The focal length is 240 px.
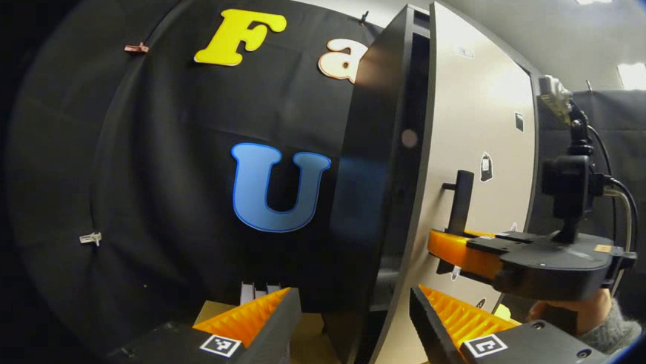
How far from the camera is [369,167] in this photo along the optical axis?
0.405 metres

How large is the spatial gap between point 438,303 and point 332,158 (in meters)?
0.690

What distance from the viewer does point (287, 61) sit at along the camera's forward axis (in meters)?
0.735

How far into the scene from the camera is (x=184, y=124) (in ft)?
2.103

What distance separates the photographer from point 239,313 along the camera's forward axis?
10.8cm

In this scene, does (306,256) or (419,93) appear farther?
(306,256)

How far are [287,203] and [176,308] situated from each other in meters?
0.624

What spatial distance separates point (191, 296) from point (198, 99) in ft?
2.415

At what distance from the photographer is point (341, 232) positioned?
52.8cm

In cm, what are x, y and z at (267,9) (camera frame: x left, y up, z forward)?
(26.0, 78.8, 70.1)

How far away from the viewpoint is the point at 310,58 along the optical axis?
75.8 cm

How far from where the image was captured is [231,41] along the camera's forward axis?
66.9 centimetres

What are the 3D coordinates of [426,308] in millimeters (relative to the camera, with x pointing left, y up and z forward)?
(-56, -83, 108)

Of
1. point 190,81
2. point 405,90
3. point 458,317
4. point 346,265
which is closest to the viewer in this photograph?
point 458,317

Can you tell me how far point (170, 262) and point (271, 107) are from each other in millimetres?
670

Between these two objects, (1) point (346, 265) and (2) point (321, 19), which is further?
(2) point (321, 19)

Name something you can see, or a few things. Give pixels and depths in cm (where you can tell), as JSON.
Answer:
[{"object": "cabinet", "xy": [374, 204], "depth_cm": 35.5}, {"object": "handle", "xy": [460, 204]}]

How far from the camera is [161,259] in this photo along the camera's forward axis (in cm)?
61.1
